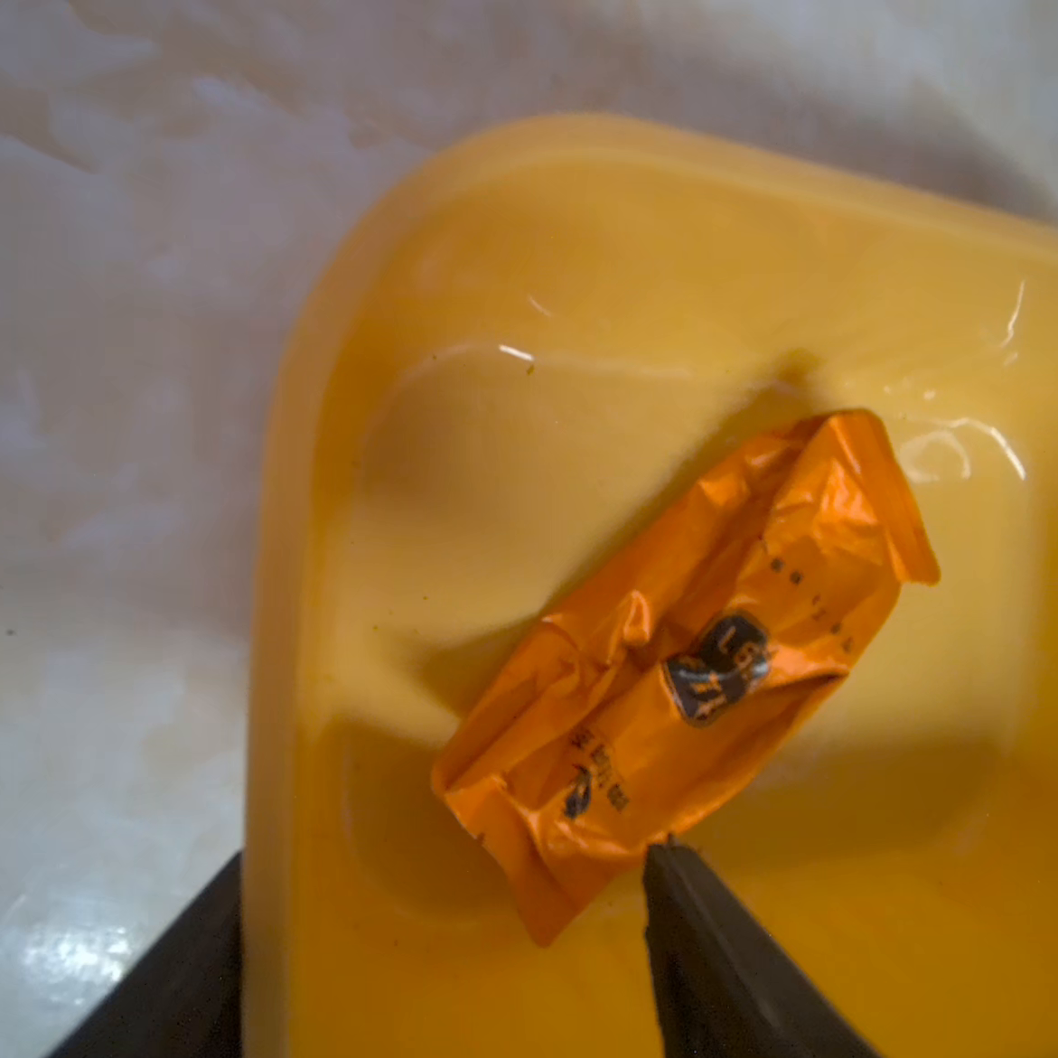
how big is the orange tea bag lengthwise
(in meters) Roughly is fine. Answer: About 0.13 meters, I think.
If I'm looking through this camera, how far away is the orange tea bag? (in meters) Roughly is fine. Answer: 0.14 meters.
